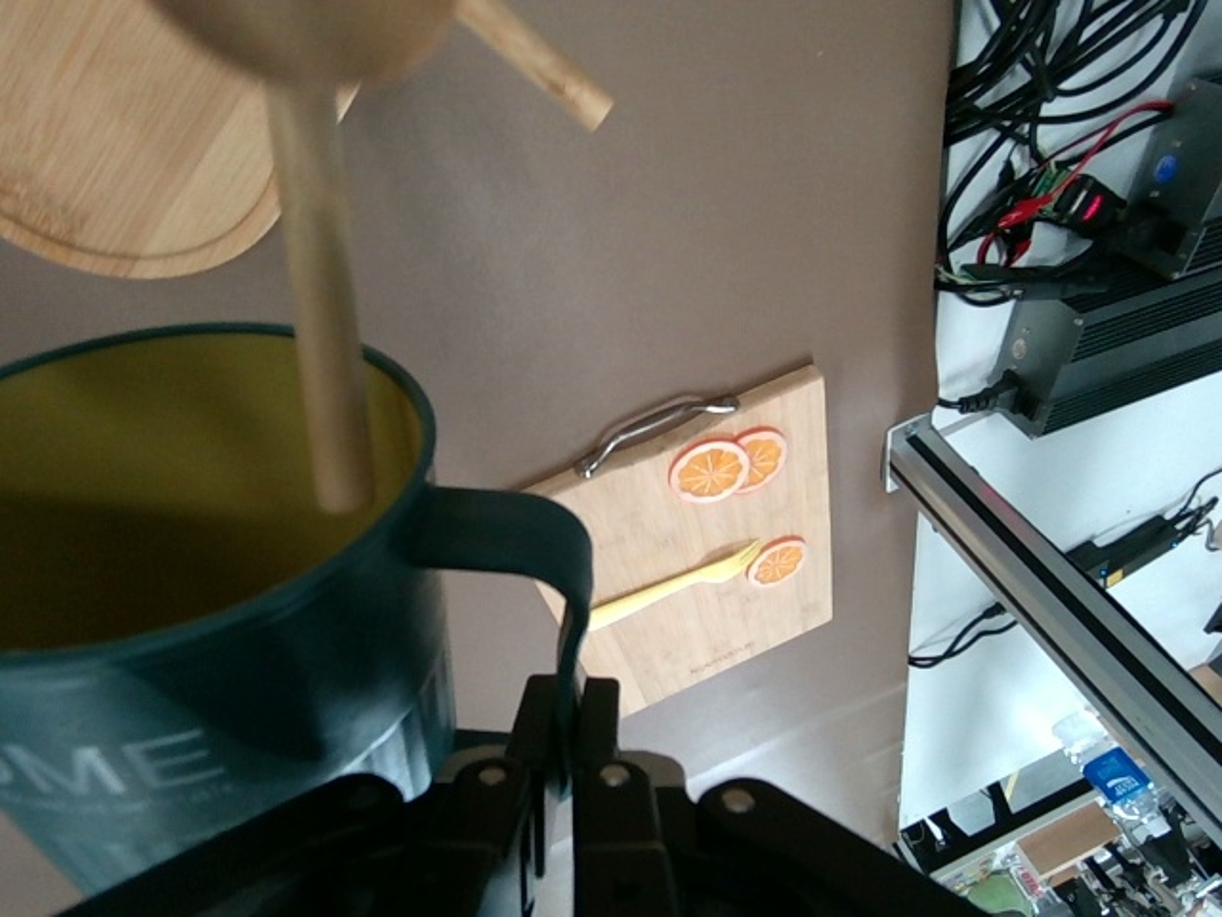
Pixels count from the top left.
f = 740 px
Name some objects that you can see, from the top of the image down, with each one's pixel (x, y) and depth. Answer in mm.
1. wooden stick: [501, 27]; 177 mm
2. round wooden board: [126, 149]; 289 mm
3. wooden stick: [312, 191]; 102 mm
4. black power supply box: [1173, 218]; 500 mm
5. black power supply box: [1074, 360]; 534 mm
6. orange slice: [766, 447]; 524 mm
7. orange slice: [713, 469]; 515 mm
8. rectangular wooden cutting board: [642, 533]; 545 mm
9. black power adapter: [1154, 537]; 910 mm
10. orange slice: [781, 558]; 626 mm
11. yellow fork: [722, 570]; 603 mm

